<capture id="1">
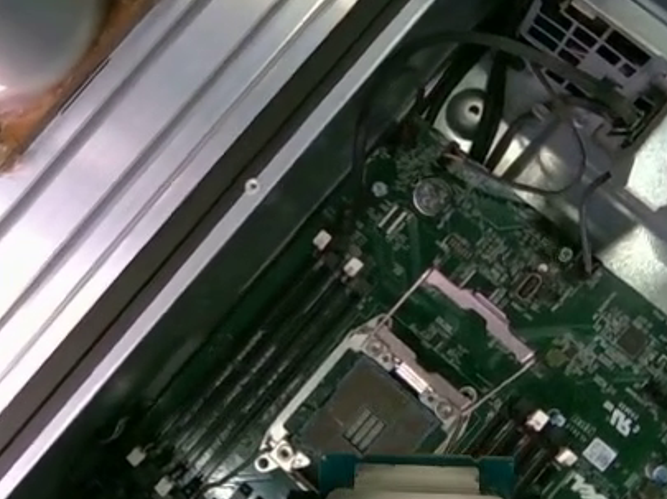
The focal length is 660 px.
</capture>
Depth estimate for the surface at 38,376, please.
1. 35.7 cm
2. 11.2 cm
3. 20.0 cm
3. 20.0 cm
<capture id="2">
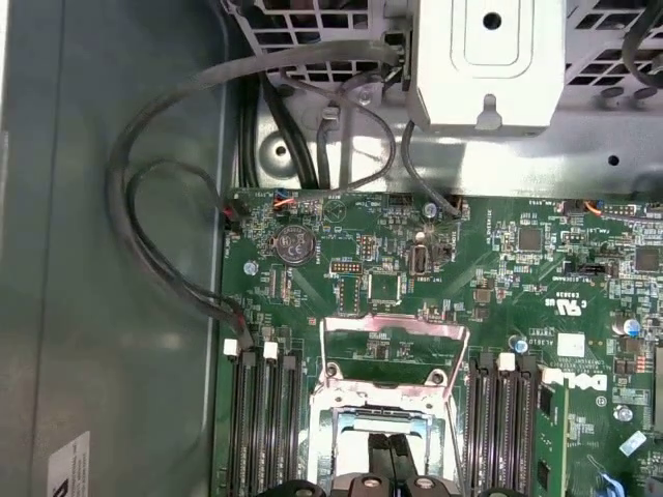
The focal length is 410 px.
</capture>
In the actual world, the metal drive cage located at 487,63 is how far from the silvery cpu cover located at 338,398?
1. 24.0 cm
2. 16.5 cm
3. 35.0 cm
2. 16.5 cm
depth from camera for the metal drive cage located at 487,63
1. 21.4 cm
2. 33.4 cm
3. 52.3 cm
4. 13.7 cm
4. 13.7 cm
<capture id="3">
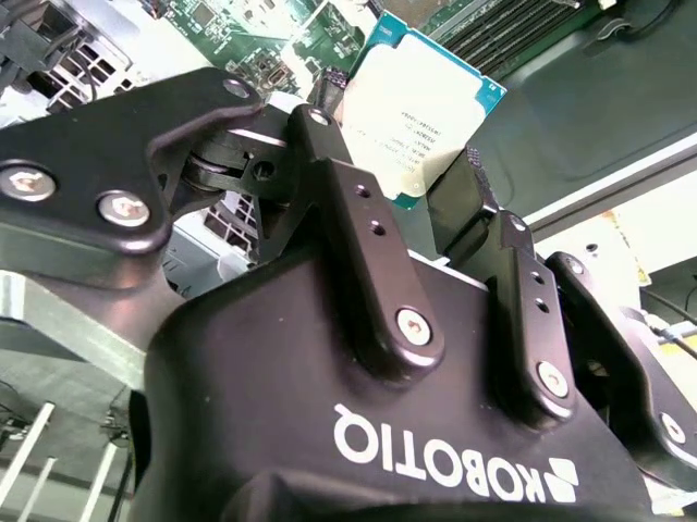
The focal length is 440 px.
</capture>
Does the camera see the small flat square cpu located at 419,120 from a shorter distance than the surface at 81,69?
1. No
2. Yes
2. Yes
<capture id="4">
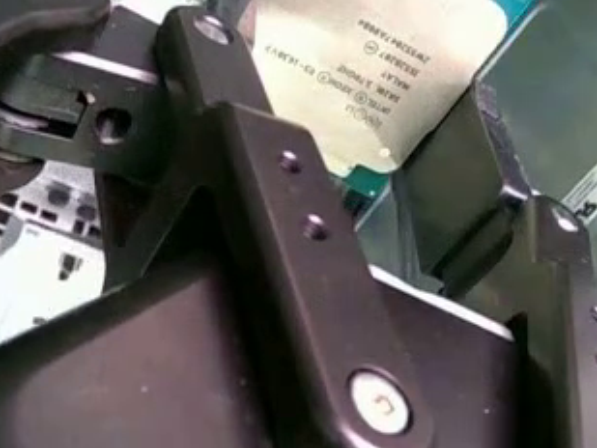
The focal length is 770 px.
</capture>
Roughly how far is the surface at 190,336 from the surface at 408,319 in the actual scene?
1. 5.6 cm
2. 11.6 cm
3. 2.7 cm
3. 2.7 cm
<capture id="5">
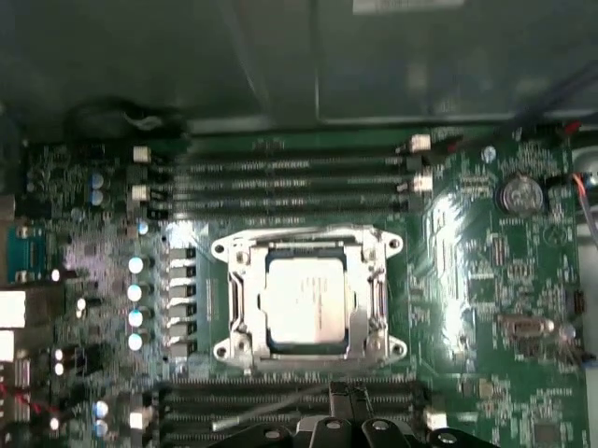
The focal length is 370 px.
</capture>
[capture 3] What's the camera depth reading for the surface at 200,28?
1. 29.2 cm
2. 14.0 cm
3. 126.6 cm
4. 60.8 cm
1. 29.2 cm
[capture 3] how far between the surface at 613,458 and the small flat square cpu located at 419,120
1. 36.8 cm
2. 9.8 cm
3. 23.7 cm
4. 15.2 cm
2. 9.8 cm
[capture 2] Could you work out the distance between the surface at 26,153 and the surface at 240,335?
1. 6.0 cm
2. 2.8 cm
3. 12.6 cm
3. 12.6 cm
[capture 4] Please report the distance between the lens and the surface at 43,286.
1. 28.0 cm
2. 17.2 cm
1. 28.0 cm
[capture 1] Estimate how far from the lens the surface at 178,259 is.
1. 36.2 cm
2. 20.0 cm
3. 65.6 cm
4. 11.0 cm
2. 20.0 cm
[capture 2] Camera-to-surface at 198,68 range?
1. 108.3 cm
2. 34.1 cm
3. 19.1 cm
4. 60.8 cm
3. 19.1 cm
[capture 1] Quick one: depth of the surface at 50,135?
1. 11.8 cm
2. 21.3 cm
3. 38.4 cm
3. 38.4 cm
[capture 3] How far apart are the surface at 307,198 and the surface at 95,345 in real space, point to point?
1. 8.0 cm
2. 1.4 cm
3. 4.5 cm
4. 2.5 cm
3. 4.5 cm
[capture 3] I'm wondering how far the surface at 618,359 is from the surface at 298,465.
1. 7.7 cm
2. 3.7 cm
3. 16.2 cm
1. 7.7 cm
